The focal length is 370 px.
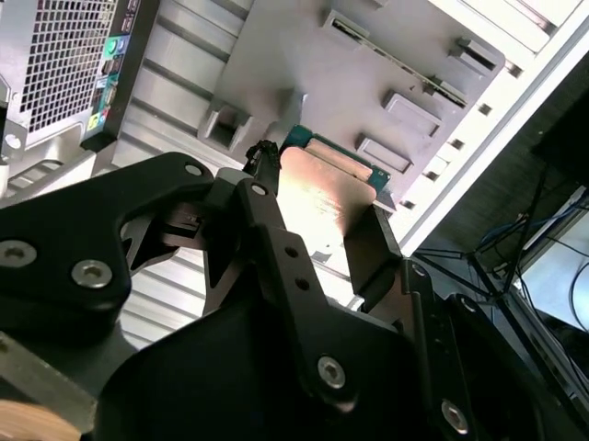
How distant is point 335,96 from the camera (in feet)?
1.111

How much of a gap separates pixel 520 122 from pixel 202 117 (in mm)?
310

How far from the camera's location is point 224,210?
108 millimetres

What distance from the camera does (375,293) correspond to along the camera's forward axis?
0.425 ft

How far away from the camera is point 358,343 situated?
0.082m

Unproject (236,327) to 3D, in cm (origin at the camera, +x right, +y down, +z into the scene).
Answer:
(-1.1, 2.2, 7.2)

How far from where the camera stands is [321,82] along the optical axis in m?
0.333

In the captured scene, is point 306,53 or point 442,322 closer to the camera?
point 442,322

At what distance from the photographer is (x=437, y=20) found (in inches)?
11.99

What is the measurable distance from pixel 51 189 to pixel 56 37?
4.29 inches

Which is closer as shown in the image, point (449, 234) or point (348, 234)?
point (348, 234)

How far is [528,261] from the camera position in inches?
50.12

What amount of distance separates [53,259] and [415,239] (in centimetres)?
39.8

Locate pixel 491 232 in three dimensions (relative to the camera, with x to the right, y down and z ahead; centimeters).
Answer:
(73.2, 5.6, 133.5)

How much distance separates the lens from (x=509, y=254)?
1.291 metres

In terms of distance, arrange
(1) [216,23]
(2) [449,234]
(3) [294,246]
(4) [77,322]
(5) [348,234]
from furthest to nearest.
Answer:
(2) [449,234], (1) [216,23], (5) [348,234], (3) [294,246], (4) [77,322]

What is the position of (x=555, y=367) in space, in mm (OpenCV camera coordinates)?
(744, 428, 1023)

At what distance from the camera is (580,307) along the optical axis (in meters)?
1.357

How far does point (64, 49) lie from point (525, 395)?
290 millimetres

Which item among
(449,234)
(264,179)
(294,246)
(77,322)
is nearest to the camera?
(77,322)

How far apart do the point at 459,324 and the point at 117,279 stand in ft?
0.312

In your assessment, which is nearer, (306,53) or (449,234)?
(306,53)

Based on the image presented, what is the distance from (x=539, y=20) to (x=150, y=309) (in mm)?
528
